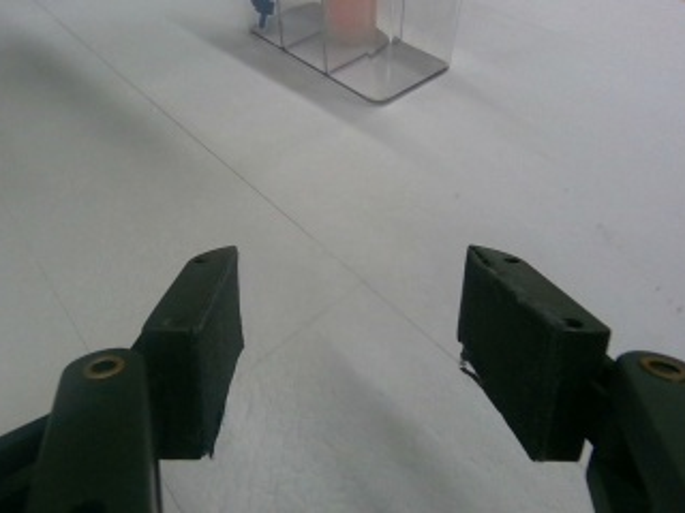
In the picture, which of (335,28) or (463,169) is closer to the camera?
(463,169)

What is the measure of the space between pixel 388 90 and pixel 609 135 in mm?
108

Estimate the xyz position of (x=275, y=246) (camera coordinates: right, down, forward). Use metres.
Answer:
(-0.028, -0.004, 0.187)

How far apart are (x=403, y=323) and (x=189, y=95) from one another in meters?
0.184

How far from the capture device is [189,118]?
0.244 m

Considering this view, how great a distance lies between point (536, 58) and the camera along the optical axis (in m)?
0.272

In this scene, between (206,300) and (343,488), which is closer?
(206,300)

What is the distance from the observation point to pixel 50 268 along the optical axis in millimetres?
182

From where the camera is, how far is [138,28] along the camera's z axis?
0.313m

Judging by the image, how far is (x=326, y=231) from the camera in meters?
0.192

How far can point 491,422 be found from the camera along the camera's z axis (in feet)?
0.471

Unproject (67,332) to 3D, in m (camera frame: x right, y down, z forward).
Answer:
(-0.101, 0.028, 0.163)

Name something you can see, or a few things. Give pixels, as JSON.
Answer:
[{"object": "clear box", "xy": [360, 54]}]

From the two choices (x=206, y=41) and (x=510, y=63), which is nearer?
(x=510, y=63)

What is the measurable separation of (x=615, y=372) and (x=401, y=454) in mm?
84

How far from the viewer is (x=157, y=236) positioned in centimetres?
19.2

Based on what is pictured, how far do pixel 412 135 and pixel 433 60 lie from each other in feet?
0.191

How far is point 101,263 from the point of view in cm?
18.3
